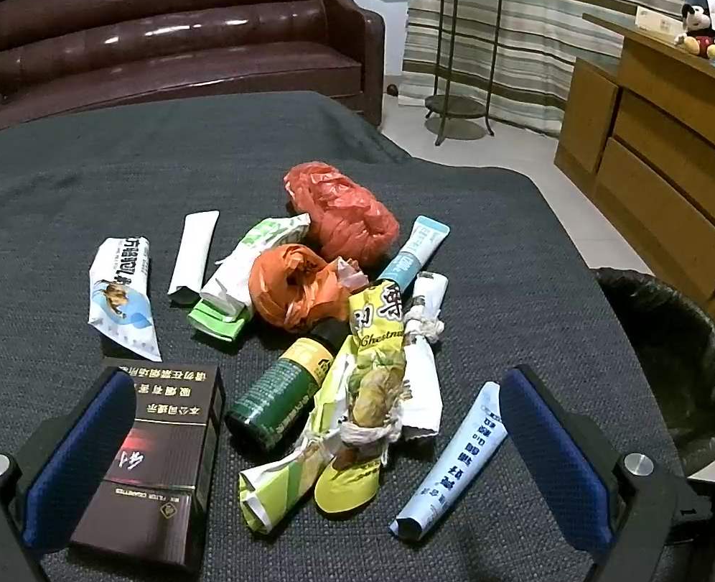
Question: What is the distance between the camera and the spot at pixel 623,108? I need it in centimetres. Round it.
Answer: Roughly 119cm from the viewpoint.

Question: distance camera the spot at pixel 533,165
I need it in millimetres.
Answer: I'd estimate 1697mm.

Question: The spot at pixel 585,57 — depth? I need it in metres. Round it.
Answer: That's 1.58m.

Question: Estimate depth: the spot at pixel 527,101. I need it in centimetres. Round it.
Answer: The spot at pixel 527,101 sits about 188cm away.

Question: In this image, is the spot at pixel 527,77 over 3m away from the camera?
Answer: no

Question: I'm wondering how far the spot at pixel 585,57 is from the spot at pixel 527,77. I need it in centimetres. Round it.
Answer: Estimated: 31cm.

